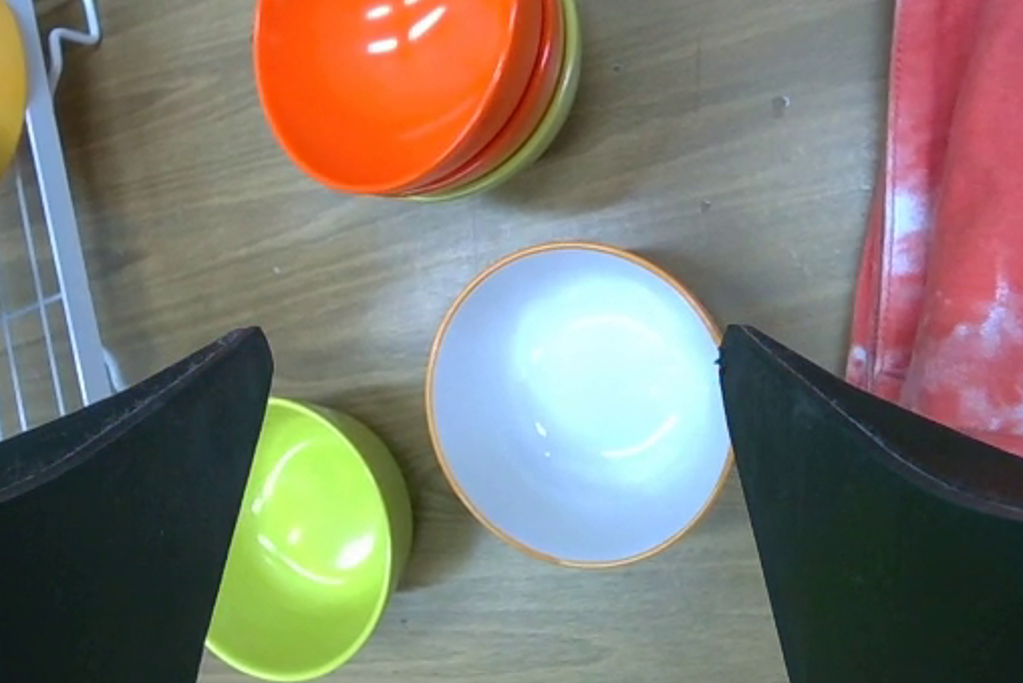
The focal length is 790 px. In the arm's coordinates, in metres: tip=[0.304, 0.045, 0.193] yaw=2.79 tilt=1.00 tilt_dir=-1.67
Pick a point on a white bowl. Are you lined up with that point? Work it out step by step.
White bowl: pixel (578, 403)
Going straight down, the gripper lands at: (660, 323)
Gap right in the picture ≈ -0.035 m
Gap up in the picture ≈ -0.032 m
Picture right, in the arm's axes = (cos(yaw), sin(yaw)) = (cos(2.79), sin(2.79)) = (-0.939, 0.344)
Picture up, in the arm's axes = (-sin(yaw), cos(yaw)) = (-0.344, -0.939)
Move = gap right * picture right + gap up * picture up = -0.035 * (-0.939, 0.344) + (-0.032) * (-0.344, -0.939) = (0.044, 0.018) m
Goal = tip + move = (0.304, 0.045) + (0.044, 0.018) = (0.348, 0.063) m
Length of the move = sqrt(0.044^2 + 0.018^2) = 0.048 m
Lined up (within 0.02 m)? 0.048 >= 0.02, so no
